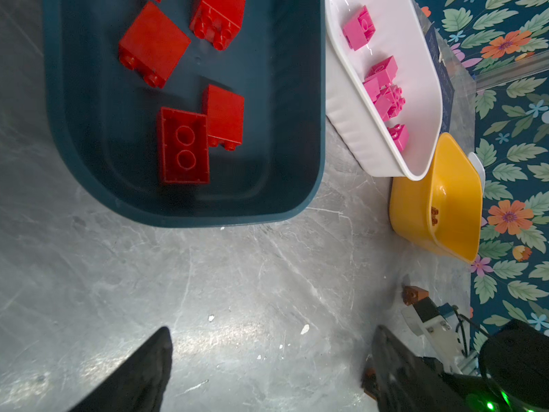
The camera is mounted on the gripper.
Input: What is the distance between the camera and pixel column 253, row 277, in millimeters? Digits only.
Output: 224
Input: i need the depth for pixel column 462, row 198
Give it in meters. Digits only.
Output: 0.466
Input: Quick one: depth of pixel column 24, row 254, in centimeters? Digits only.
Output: 13.6
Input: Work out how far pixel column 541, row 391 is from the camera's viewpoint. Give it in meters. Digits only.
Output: 0.167
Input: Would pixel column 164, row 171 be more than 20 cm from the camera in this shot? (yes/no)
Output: no
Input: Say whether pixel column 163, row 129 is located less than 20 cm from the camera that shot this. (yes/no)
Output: yes
